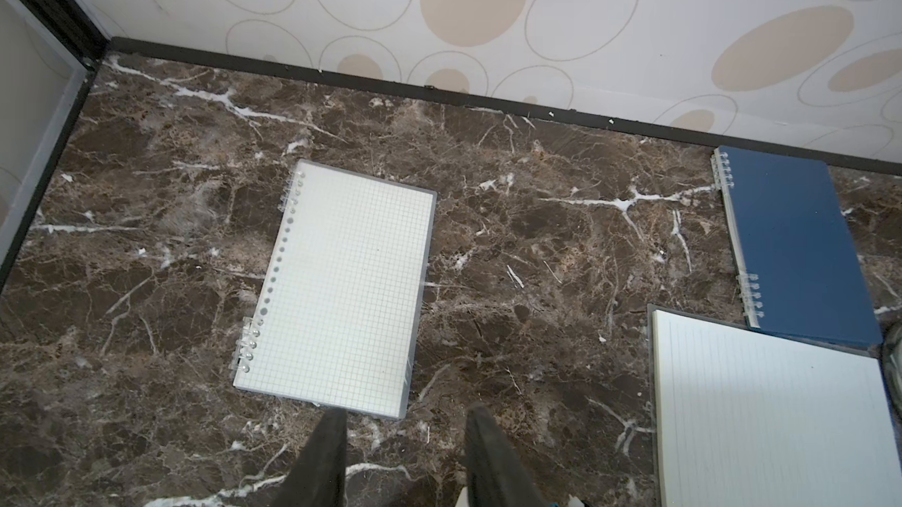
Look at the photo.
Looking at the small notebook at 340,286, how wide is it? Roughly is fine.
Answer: 6 in.
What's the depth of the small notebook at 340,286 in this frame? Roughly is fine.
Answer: 13 in.
